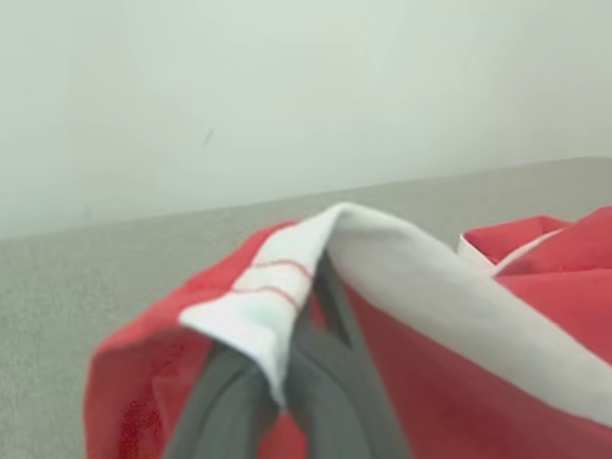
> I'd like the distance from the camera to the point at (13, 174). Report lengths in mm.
517 millimeters.
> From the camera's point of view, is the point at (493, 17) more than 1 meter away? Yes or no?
No.
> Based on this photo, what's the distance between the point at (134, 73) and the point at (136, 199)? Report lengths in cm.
12.5 centimeters.
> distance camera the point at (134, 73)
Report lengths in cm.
53.1 centimeters.
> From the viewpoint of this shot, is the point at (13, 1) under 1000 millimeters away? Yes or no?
Yes.
